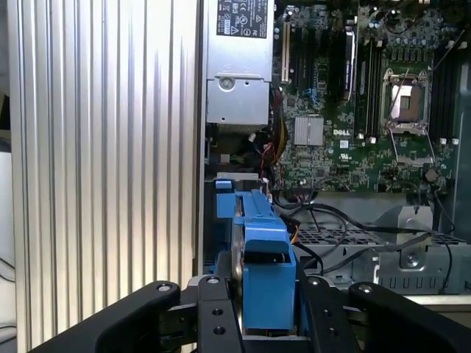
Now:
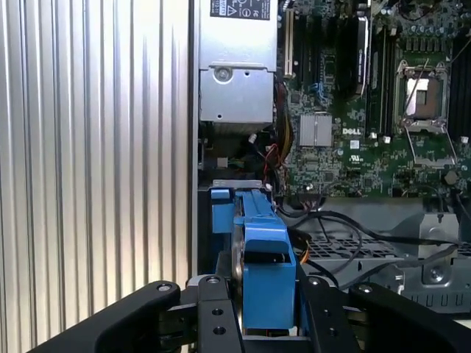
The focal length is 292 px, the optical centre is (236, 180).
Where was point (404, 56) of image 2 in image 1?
[390, 65]
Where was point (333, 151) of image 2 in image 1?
[324, 149]
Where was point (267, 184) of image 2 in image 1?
[264, 178]
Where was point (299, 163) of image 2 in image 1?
[293, 160]
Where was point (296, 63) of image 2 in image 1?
[292, 71]
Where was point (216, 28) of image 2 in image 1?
[221, 45]
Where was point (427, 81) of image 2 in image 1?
[410, 87]
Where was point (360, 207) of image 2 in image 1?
[348, 201]
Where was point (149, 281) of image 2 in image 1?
[158, 265]
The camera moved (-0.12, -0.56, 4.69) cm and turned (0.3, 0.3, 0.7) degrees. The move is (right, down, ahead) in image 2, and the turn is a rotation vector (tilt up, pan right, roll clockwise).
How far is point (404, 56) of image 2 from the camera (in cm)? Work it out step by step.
Same point in image 1: (390, 65)
Lens distortion: small
With the camera's turn undone = (390, 65) rotated by (-0.3, -0.3, -0.7) degrees = (386, 65)
Parallax in x = 386 − 404 = -18 px
Pixels from centre = 386 − 236 = 150 px
Depth = (focal length × move right − pixels from centre × move ahead) / parallax = (292 × (-0.12) − 150 × 4.69) / (-18) = (-35.04 − 703.5) / (-18) = -738.54 / (-18) = 41.0 cm
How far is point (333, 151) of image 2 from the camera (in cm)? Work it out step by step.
Same point in image 1: (324, 149)
Lens distortion: small
With the camera's turn undone = (324, 149) rotated by (-0.3, -0.3, -0.7) degrees = (322, 150)
Parallax in x = 322 − 333 = -11 px
Pixels from centre = 322 − 236 = 86 px
Depth = (focal length × move right − pixels from centre × move ahead) / parallax = (292 × (-0.12) − 86 × 4.69) / (-11) = (-35.04 − 403.34) / (-11) = -438.38 / (-11) = 39.9 cm
